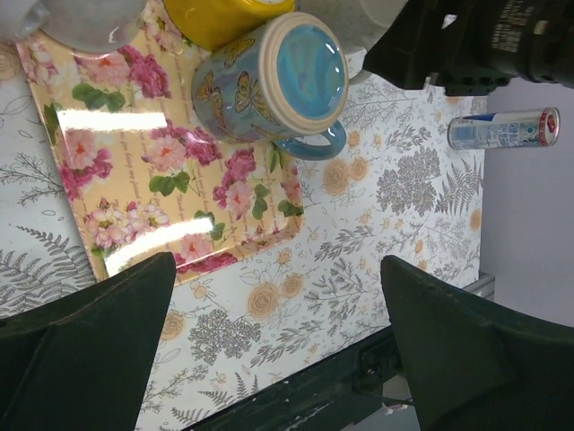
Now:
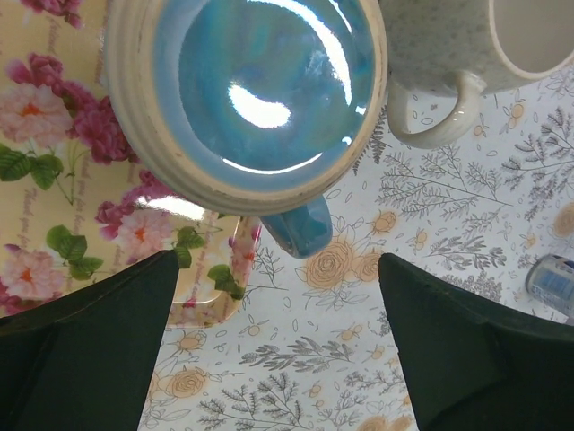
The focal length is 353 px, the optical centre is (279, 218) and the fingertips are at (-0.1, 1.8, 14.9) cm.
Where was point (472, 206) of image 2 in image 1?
[396, 108]
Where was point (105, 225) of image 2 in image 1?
[219, 201]
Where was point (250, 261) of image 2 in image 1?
[299, 188]
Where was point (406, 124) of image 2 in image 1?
[347, 75]
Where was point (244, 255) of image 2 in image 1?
[293, 187]
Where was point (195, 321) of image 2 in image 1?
[284, 237]
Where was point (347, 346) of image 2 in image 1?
[367, 225]
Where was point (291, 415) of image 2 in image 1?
[356, 285]
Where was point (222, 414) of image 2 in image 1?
[318, 299]
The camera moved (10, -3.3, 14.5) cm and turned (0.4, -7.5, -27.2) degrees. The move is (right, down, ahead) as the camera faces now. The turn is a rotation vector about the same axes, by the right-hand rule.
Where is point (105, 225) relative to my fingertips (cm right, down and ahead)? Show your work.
Same point in image 1: (219, 201)
Lens distortion: small
Without the rotation = (219, 201) rotated by (-0.4, 7.5, 27.2) degrees = (278, 189)
Disparity in x = 278 − 105 = 173 px
Pixels from centre = 278 − 279 = -1 px
Depth = (focal length × move right − pixels from centre × move ahead) ÷ disparity = (353 × 10 − (-1) × 14.5) ÷ 173 = (3530 − (-14.5)) ÷ 173 = 3544.5 ÷ 173 = 20.5 cm
Right of the camera = (x − centre x) × depth ÷ focal length = (105 − 279) × 20.5 ÷ 353 = -10.1 cm
Down from the camera = (y − centre y) × depth ÷ focal length = (225 − 218) × 20.5 ÷ 353 = 0.4 cm
Offset = (right, down, depth) − fingertips = (-10.1, 0.4, 20.5) − (-0.1, 1.8, 14.9) = (-10.0, -1.4, 5.6) cm
If I closed now, would that point be between the fingertips? no
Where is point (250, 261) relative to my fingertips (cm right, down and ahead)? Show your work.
Same point in image 1: (299, 188)
Lens distortion: small
Without the rotation = (299, 188) rotated by (-0.4, 7.5, 27.2) degrees = (355, 213)
Disparity in x = 355 − 250 = 105 px
Pixels from centre = 355 − 279 = 76 px
Depth = (focal length × move right − pixels from centre × move ahead) ÷ disparity = (353 × 10 − 76 × 14.5) ÷ 105 = (3530 − 1102) ÷ 105 = 2428 ÷ 105 = 23.1 cm
Right of the camera = (x − centre x) × depth ÷ focal length = (250 − 279) × 23.1 ÷ 353 = -1.9 cm
Down from the camera = (y − centre y) × depth ÷ focal length = (261 − 218) × 23.1 ÷ 353 = 2.8 cm
Offset = (right, down, depth) − fingertips = (-1.9, 2.8, 23.1) − (-0.1, 1.8, 14.9) = (-1.8, 1.0, 8.2) cm
If I closed now, would that point be between the fingertips? no
